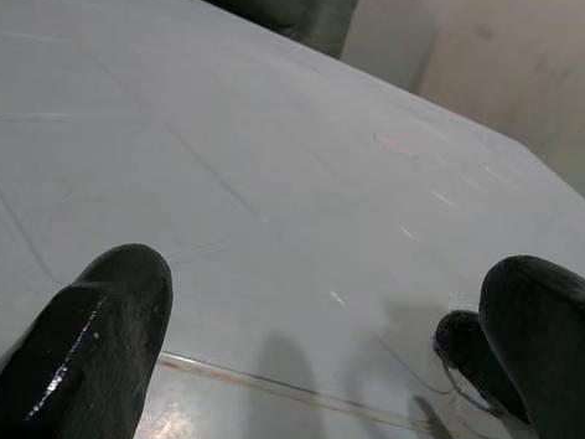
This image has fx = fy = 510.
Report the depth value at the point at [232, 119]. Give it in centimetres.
35.7 centimetres

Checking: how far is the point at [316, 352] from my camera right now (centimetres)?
18.0 centimetres

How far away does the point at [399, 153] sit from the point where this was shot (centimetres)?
47.6 centimetres

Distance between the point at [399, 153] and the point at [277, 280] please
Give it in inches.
11.9 inches

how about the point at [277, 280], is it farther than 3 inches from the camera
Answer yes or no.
Yes

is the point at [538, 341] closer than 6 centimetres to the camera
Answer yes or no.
No

